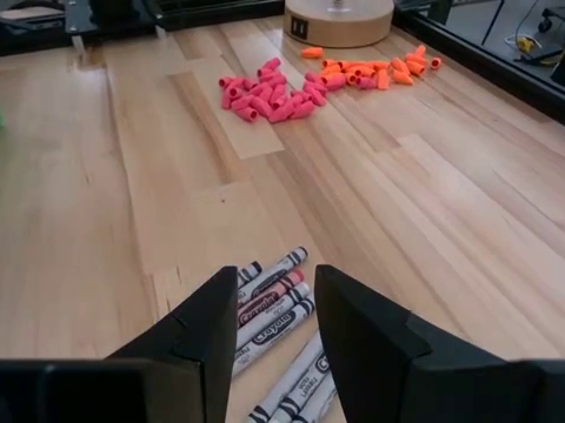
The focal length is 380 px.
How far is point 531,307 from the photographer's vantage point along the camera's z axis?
0.764 ft

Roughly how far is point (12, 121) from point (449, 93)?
0.439 m

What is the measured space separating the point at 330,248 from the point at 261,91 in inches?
7.72

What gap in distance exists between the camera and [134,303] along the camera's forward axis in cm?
21.7

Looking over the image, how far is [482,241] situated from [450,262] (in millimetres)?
33

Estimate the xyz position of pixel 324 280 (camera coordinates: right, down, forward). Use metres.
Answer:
(0.010, 0.017, 0.098)

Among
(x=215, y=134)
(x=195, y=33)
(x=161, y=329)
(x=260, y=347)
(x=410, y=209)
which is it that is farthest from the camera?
(x=195, y=33)

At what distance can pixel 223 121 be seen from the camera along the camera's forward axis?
358 millimetres

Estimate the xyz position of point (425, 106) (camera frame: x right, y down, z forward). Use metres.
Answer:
(0.139, -0.103, 0.390)

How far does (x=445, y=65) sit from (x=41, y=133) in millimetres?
438

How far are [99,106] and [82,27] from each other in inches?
6.34

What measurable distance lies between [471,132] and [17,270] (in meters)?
0.380

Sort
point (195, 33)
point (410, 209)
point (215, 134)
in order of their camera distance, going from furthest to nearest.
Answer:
point (195, 33) > point (215, 134) > point (410, 209)

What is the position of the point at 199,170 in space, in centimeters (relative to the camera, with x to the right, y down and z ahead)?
(-6.8, -3.3, 30.6)

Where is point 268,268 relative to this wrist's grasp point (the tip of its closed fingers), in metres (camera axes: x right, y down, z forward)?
(-0.008, 0.016, 0.128)

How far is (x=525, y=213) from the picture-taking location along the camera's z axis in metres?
0.289

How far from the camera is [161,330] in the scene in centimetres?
6.5

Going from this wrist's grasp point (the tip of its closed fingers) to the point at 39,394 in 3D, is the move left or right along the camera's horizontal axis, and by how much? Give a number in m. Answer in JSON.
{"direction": "left", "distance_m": 0.022}

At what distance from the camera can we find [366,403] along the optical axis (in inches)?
2.99

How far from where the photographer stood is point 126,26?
47.4 centimetres

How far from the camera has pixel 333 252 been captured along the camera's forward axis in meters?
0.254

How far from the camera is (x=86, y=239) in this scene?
25.0 centimetres

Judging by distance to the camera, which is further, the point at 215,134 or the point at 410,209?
the point at 215,134

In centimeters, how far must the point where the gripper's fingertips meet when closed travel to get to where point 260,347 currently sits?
10.6

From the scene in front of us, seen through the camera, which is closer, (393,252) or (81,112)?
(393,252)

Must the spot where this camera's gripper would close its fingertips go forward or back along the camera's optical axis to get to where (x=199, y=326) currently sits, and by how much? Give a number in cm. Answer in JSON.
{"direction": "back", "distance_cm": 4.2}
